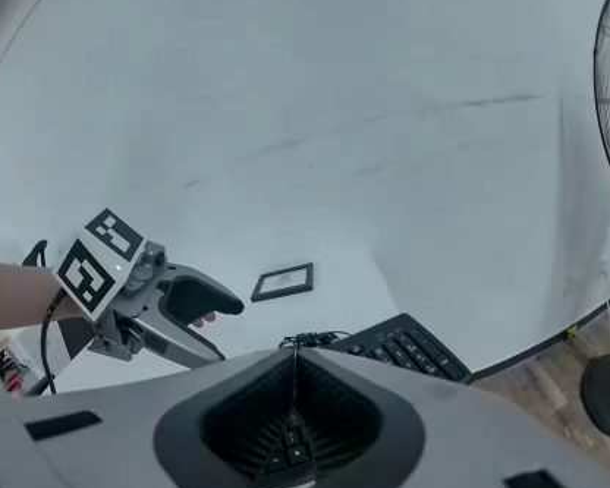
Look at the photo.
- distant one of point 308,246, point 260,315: point 308,246
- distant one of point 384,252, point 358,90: point 384,252
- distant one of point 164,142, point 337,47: point 164,142
